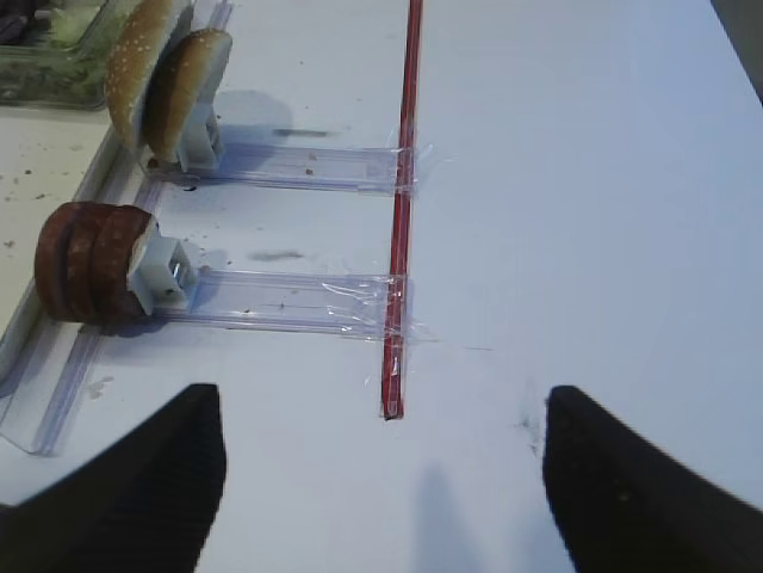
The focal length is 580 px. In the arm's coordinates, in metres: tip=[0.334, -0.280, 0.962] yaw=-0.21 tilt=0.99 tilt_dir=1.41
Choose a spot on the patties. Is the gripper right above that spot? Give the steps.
Patties: at (88, 263)
Where the gripper would land: (407, 562)
Error right in the image ≈ -0.147 m
Error up in the image ≈ 0.120 m
Image right, in the arm's axes = (cos(yaw), sin(yaw)) = (cos(-0.21), sin(-0.21)) = (0.978, -0.208)
Image up, in the arm's axes = (-sin(yaw), cos(yaw)) = (0.208, 0.978)
Move = error right × image right + error up × image up = -0.147 × (0.978, -0.208) + 0.120 × (0.208, 0.978) = (-0.119, 0.148) m
Goal = tip + move = (0.334, -0.280) + (-0.119, 0.148) = (0.215, -0.132) m
Length of the move = √((-0.119)² + 0.148²) = 0.190 m
Lined up (within 0.02 m)? 0.190 ≥ 0.02, so no
